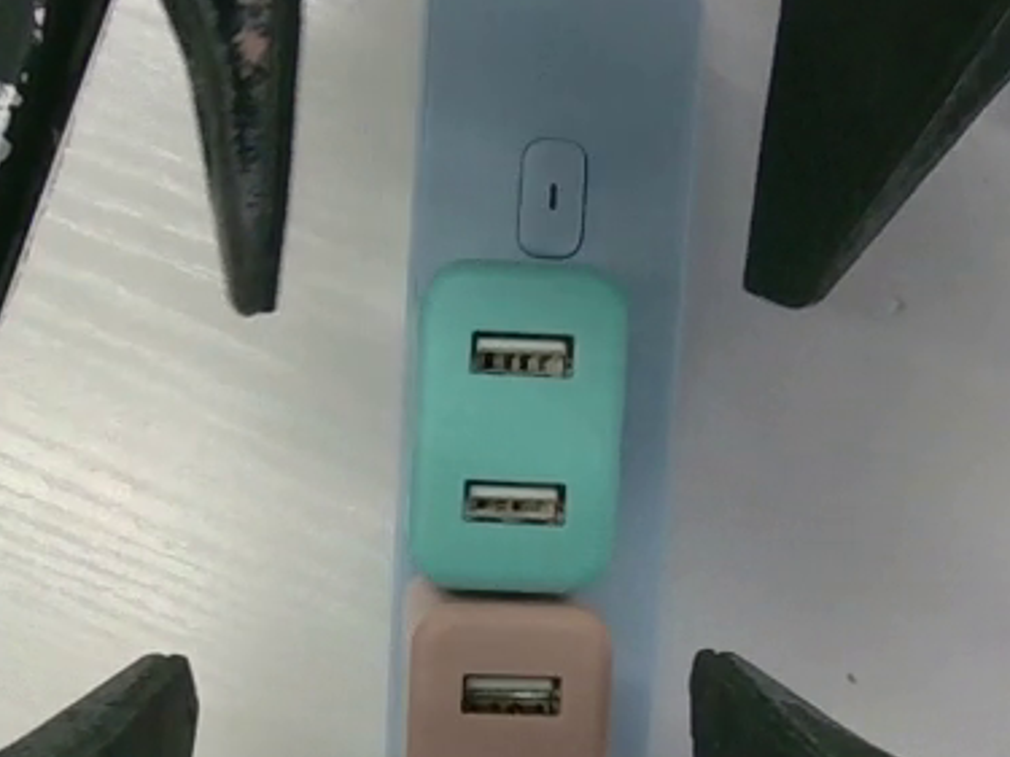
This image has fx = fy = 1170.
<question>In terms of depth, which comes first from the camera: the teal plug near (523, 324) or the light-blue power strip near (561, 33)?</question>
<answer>teal plug</answer>
